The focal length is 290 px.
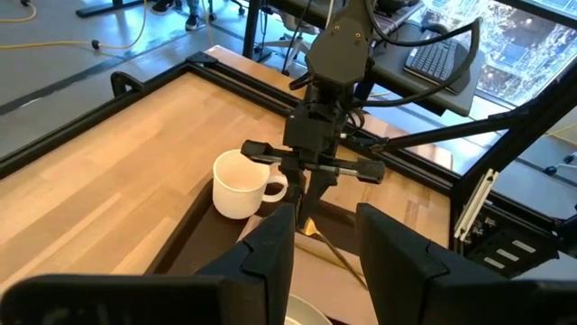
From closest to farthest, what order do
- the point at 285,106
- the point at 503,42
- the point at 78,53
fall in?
the point at 285,106 < the point at 78,53 < the point at 503,42

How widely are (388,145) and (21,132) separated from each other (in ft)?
6.044

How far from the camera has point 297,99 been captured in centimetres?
75.0

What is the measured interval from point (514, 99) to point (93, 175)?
3.613 m

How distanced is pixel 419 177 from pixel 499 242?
0.230 m

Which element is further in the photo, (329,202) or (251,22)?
(251,22)

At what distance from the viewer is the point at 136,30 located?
244.2cm

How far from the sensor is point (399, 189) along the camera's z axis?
0.639 m

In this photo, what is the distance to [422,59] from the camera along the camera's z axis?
0.936 m

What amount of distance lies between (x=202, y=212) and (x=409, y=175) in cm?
45.8

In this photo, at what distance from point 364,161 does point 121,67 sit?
2263 millimetres

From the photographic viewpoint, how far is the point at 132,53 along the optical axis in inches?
86.85

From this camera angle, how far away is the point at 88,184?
47.5cm

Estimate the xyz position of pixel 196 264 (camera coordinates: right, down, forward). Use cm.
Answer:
(-13.9, 14.7, 42.9)

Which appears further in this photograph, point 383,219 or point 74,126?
point 74,126

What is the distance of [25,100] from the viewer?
1.656 m

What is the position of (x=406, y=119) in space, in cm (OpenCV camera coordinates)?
(96.4, -38.3, 244.1)

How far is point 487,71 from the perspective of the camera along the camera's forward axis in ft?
9.449

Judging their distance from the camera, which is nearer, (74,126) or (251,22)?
(74,126)

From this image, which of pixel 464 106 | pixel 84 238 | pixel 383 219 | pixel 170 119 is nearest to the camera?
pixel 383 219

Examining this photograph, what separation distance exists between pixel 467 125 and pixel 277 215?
576 mm

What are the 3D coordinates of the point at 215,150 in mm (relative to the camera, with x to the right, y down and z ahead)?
(-155, -30, 593)

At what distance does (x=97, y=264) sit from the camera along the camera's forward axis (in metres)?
0.399
